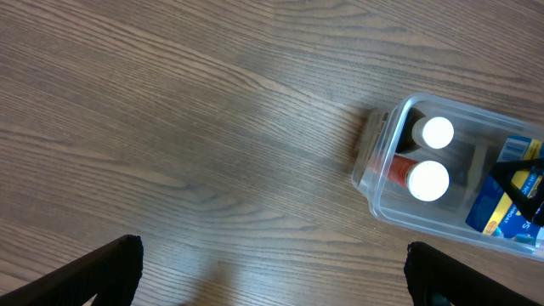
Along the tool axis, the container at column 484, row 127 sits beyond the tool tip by 27.9 cm.
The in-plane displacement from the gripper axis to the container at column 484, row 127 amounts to 28.7 cm right and 6.0 cm down.
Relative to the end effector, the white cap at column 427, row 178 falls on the right.
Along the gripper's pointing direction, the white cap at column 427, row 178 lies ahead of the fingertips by 12.4 cm.
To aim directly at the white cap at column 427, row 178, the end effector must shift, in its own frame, down.
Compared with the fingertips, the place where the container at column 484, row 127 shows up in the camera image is higher.
